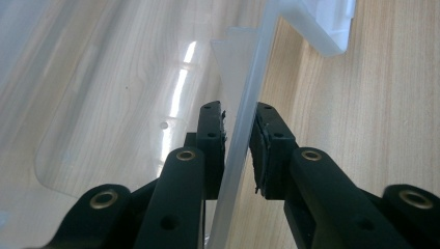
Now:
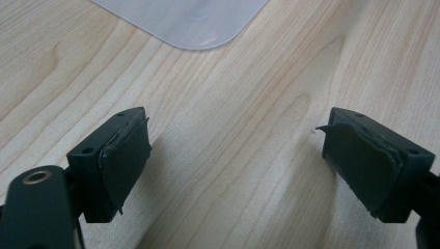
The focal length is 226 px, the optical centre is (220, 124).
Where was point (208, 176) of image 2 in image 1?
out of view
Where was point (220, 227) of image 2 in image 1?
out of view
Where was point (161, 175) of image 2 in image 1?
out of view
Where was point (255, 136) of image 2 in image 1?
out of view
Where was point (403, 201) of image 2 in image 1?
on the gripper
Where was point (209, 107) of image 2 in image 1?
out of view
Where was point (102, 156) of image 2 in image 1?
on the gripper
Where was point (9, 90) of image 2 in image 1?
out of view
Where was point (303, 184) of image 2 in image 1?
out of view
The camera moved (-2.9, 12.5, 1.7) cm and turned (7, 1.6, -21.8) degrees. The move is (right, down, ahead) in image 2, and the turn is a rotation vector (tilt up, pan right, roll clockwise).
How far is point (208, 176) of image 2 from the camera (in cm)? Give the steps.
Match in image 1: out of view, so can't triangulate
Depth by eye ≈ 9.8 cm
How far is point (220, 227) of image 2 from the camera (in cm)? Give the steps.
Match in image 1: out of view, so can't triangulate
Depth by eye ≈ 8.9 cm
